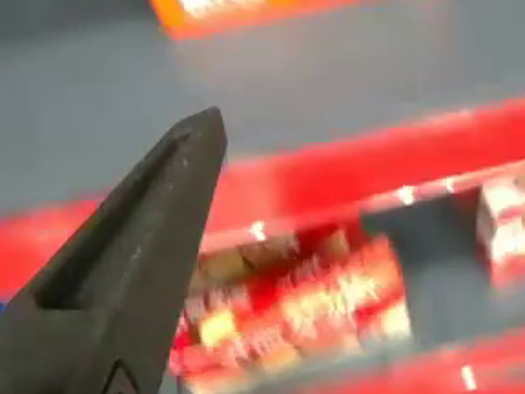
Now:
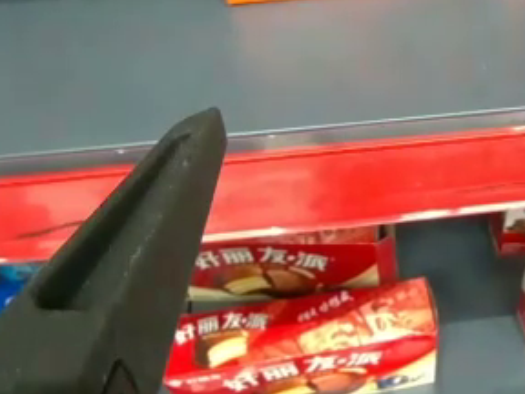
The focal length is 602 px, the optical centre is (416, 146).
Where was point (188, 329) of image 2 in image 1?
[182, 318]
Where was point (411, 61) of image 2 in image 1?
[338, 70]
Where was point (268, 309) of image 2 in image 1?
[248, 282]
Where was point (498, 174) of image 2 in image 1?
[424, 162]
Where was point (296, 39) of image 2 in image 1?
[234, 61]
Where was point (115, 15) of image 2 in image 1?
[64, 57]
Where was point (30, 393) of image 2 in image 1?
on the gripper
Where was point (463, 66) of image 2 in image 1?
[385, 70]
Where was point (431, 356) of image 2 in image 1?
[401, 306]
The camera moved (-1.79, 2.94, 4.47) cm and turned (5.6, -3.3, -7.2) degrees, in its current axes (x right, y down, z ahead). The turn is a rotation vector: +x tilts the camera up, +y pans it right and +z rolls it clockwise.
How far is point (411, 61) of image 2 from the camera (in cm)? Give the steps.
In image 1: (338, 70)
Lens distortion: small
Without the rotation = (338, 70) rotated by (-5.6, 3.3, 7.2) degrees = (380, 122)
Parallax in y = 122 − 61 = 61 px
Pixels from centre = 122 − 146 = -24 px
Depth = (focal length × move down − pixels from centre × move ahead) ÷ parallax = (602 × 2.94 − (-24) × 4.47) ÷ 61 = (1769.88 − (-107.28)) ÷ 61 = 1877.16 ÷ 61 = 30.8 cm
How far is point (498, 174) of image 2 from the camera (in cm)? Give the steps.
In image 1: (424, 162)
Lens distortion: small
Without the rotation = (424, 162) rotated by (-5.6, 3.3, 7.2) degrees = (453, 224)
Parallax in y = 224 − 174 = 50 px
Pixels from centre = 224 − 146 = 78 px
Depth = (focal length × move down − pixels from centre × move ahead) ÷ parallax = (602 × 2.94 − 78 × 4.47) ÷ 50 = (1769.88 − 348.66) ÷ 50 = 1421.22 ÷ 50 = 28.4 cm
